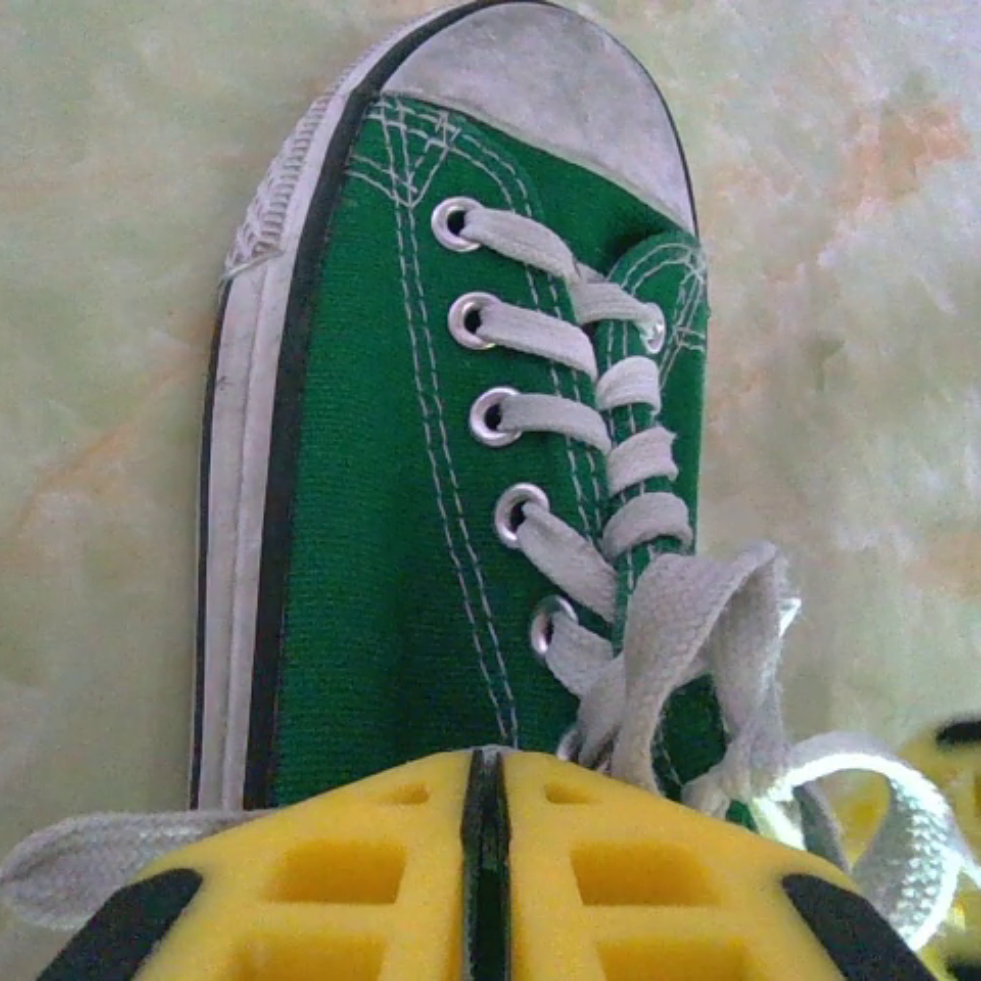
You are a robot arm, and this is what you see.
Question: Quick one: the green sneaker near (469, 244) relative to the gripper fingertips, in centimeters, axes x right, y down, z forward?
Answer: (-0.3, -6.9, 3.4)

